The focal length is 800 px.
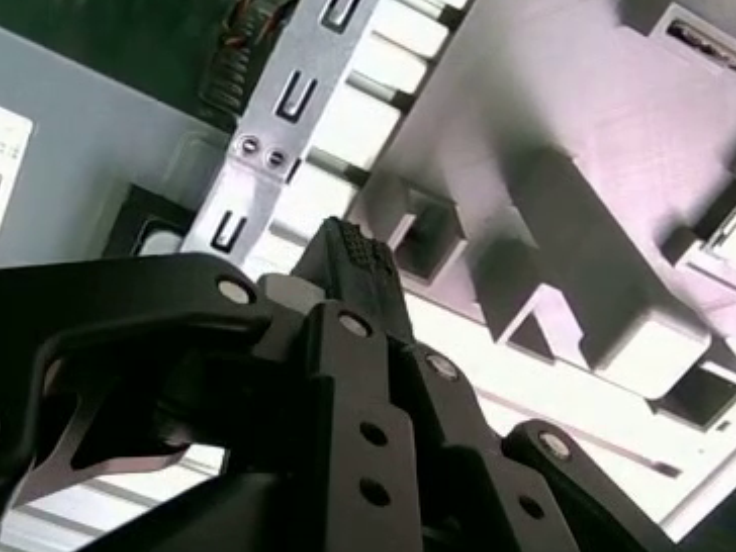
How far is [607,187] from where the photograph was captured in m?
0.383

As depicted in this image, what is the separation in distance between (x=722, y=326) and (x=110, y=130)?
345 mm

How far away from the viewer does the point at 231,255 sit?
7.85 inches

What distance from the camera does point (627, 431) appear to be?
18.39 inches

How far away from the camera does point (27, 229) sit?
0.204 meters

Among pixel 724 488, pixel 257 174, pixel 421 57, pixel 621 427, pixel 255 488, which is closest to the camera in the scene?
pixel 255 488

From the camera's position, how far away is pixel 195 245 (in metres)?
0.197

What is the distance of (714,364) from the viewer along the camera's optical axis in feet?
1.278

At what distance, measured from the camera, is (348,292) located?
0.467 ft

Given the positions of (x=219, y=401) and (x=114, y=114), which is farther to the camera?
(x=114, y=114)

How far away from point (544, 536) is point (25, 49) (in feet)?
0.522

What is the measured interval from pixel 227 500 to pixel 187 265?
4.4 centimetres

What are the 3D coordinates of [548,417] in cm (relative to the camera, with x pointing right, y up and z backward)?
(10.1, -8.0, -45.8)

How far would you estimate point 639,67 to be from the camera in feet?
1.171

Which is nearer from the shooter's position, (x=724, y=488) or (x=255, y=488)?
(x=255, y=488)

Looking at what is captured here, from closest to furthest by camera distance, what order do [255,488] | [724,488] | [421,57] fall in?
[255,488] < [421,57] < [724,488]

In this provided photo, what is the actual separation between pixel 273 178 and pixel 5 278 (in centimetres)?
10.1

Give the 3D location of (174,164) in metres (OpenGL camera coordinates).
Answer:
(-0.048, 0.028, -0.199)

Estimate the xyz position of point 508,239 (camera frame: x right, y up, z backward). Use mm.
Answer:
(66, 17, -394)

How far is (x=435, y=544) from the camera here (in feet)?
0.300

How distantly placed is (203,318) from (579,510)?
0.058 meters

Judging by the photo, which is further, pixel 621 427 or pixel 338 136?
pixel 621 427

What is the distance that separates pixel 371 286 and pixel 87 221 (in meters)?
0.094
